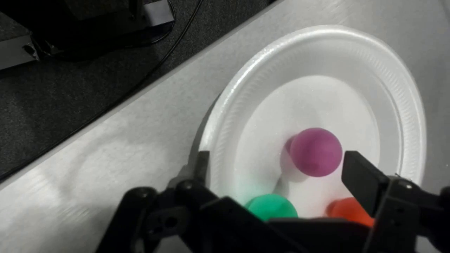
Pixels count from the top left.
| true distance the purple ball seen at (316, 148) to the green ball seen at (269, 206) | 5.6 cm |
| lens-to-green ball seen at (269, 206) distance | 19.4 cm |
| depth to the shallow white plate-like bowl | 21.9 cm |
